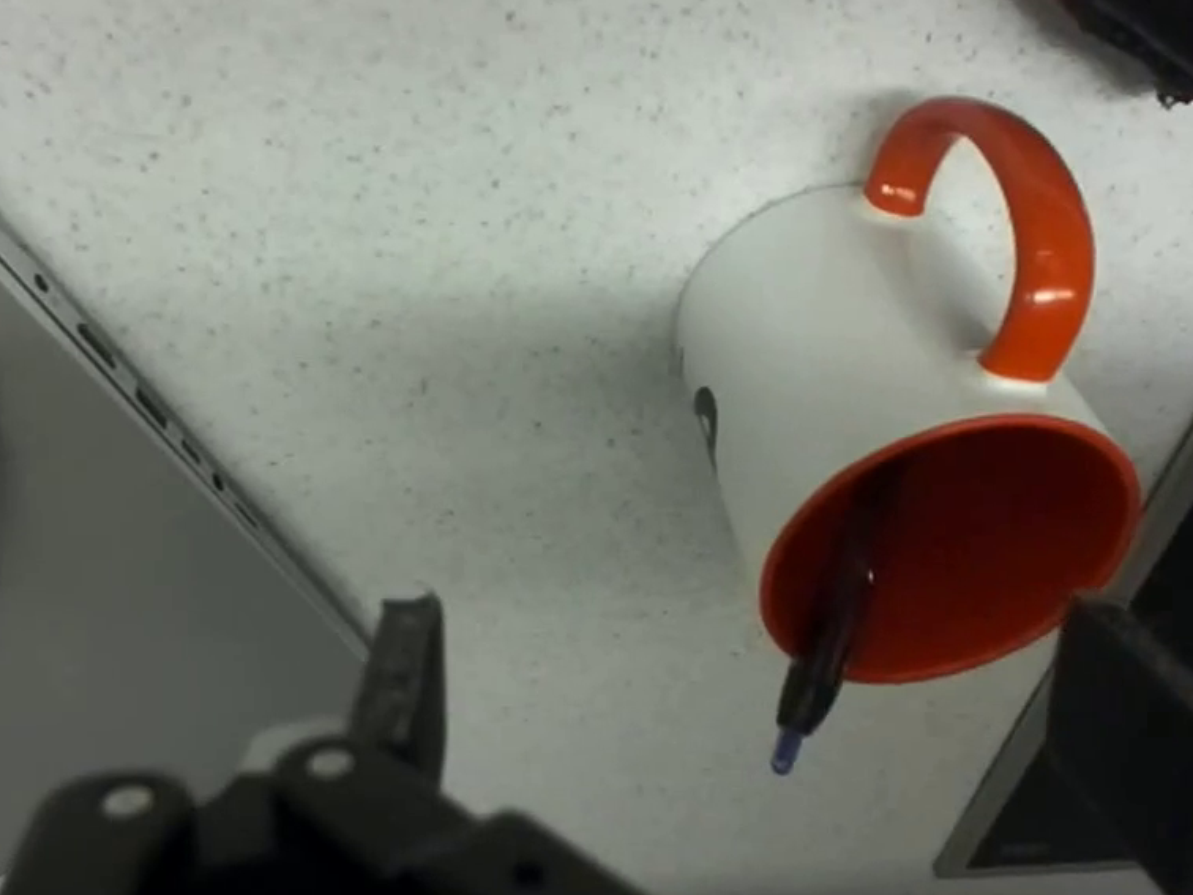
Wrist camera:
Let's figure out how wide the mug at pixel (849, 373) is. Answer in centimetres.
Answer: Something like 8.1 cm.
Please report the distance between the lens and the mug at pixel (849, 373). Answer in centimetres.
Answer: Roughly 24.7 cm from the viewpoint.
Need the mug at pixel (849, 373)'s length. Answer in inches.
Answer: I'd put the mug at pixel (849, 373) at 4.8 in.
